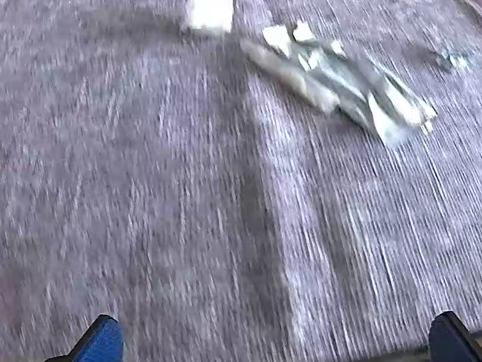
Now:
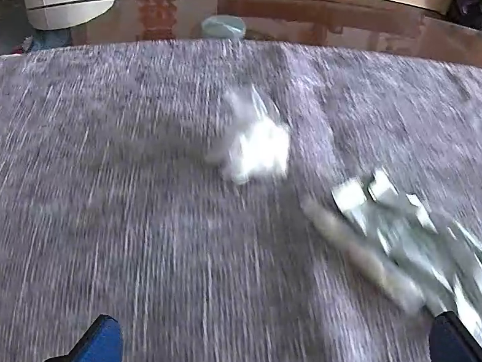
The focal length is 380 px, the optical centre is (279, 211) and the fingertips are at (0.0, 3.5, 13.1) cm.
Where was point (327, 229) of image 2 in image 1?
[259, 58]
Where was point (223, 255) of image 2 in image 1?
[179, 78]
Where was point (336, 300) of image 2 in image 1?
[266, 100]
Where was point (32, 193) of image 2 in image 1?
[35, 60]
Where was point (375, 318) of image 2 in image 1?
[299, 116]
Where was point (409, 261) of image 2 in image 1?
[326, 77]
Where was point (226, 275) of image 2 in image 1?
[180, 88]
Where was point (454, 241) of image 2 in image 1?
[365, 67]
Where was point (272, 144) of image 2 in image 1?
[219, 9]
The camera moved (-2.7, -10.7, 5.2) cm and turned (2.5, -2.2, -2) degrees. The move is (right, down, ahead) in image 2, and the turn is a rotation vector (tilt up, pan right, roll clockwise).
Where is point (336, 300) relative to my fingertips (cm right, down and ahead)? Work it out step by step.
In image 1: (266, 100)
Lens distortion: small
Without the rotation = (266, 100) rotated by (-2.5, 2.2, 2) degrees = (284, 118)
Disparity in y = 118 − 300 = -182 px
Pixels from centre = 118 − 211 = -93 px
Depth = (focal length × move down − pixels from centre × move ahead) ÷ disparity = (380 × (-10.7) − (-93) × 5.2) ÷ (-182) = (-4066 − (-483.6)) ÷ (-182) = -3582.4 ÷ (-182) = 19.7 cm
Right of the camera ≈ 3.1 cm
Down from the camera ≈ 4.8 cm
From the fingertips = (right, down, depth) − fingertips = (3.1, 4.8, 19.7) − (0.0, 3.5, 13.1) = (3.1, 1.3, 6.6) cm
Would closing now pinch that exact spot? no
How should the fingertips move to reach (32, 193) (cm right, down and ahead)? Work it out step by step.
In image 1: (35, 60)
Lens distortion: too large to triangulate
Estimated depth ≈ 20.3 cm
Right of the camera ≈ -15.6 cm
Down from the camera ≈ -1.1 cm
From the fingertips = (right, down, depth) − fingertips = (-15.6, -1.1, 20.3) − (0.0, 3.5, 13.1) = (-15.6, -4.6, 7.2) cm
Would closing now pinch that exact spot? no
